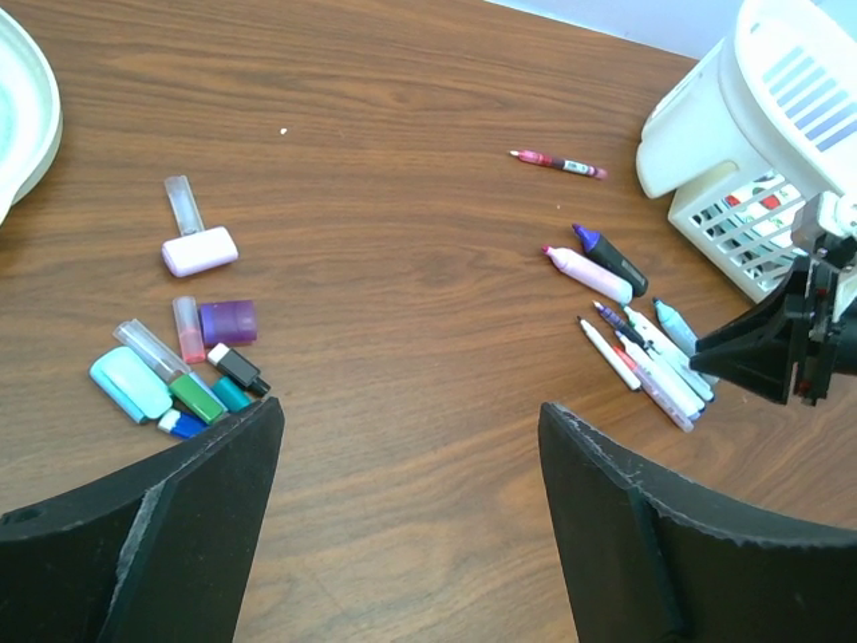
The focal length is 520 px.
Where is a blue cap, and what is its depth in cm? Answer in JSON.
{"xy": [123, 375], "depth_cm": 27.5}
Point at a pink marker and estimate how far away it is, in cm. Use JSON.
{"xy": [572, 264], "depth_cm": 47.5}
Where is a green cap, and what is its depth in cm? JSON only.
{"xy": [204, 405], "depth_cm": 28.8}
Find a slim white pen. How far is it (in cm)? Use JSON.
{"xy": [683, 401], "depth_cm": 47.7}
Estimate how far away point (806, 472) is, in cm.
54.9
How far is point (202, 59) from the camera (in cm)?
38.8
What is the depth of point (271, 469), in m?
0.137
